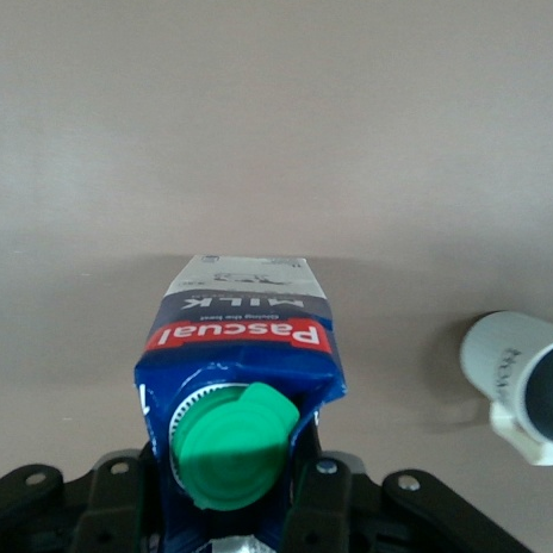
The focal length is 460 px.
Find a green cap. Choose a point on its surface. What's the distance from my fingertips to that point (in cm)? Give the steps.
Where the fingertips would meet: at (239, 449), depth ~ 16.4 cm
Green cap: at (231, 436), depth ~ 11.7 cm
Ahead = object depth - fingertip depth = 11.7 - 16.4 = -4.7 cm
Right of the fingertips ~ 0.1 cm
Down from the fingertips ~ -2.1 cm
Distance = sqrt(ahead**2 + right**2 + down**2) = sqrt((-4.7)**2 + 0.1**2 + (-2.1)**2) = 5.1 cm
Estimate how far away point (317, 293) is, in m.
0.200
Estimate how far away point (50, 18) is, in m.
0.366
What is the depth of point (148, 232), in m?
0.391
